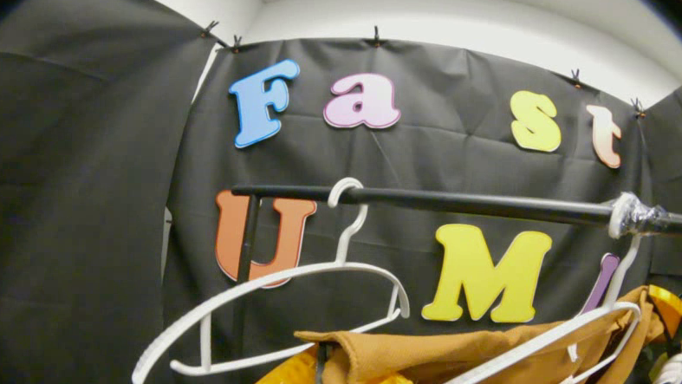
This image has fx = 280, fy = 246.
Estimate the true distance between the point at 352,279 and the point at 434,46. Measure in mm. 835 millimeters
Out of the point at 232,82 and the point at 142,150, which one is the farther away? the point at 232,82
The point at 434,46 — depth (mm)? 762 millimeters
